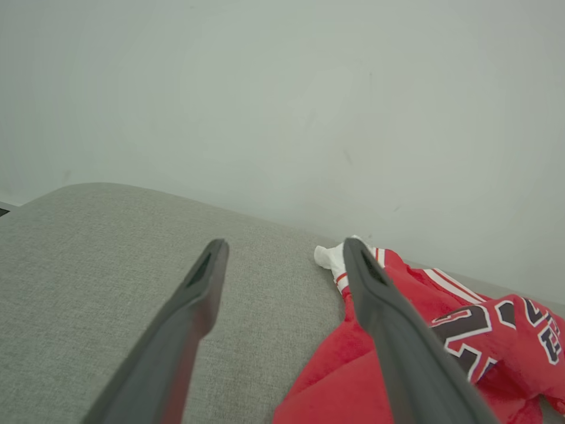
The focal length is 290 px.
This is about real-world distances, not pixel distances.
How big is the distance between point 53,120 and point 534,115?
3.397 feet

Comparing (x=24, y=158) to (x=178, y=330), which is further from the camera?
(x=24, y=158)

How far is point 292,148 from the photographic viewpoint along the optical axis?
63.7cm

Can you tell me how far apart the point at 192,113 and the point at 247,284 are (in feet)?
1.520

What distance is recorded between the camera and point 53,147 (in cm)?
64.9

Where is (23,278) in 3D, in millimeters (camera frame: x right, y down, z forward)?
(-210, 54, 222)

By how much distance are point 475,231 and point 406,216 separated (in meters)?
0.181

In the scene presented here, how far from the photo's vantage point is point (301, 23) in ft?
1.794

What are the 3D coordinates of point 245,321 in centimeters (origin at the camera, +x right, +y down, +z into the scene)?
(-3.1, 9.2, 23.6)

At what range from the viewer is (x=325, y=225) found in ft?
2.329

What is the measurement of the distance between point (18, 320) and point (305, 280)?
241 millimetres

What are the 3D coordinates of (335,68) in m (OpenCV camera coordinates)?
(0.105, -0.280, 0.574)

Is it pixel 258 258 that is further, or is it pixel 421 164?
pixel 421 164

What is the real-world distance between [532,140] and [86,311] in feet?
2.733

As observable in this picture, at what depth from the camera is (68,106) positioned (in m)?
0.613

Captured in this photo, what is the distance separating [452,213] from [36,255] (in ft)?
2.518

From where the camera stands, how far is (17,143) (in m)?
0.648

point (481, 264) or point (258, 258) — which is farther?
point (481, 264)

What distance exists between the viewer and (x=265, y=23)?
21.56 inches

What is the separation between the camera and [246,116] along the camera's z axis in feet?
2.008

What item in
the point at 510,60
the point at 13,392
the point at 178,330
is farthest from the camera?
the point at 510,60

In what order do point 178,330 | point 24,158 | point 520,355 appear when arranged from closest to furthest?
1. point 178,330
2. point 520,355
3. point 24,158

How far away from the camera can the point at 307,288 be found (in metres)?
0.295
